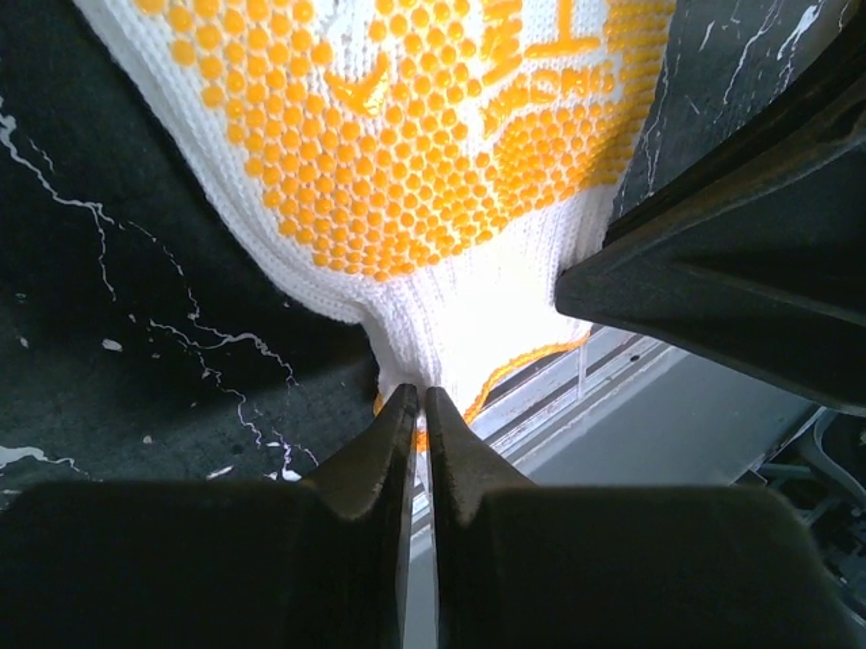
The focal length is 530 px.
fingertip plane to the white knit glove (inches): 0.5
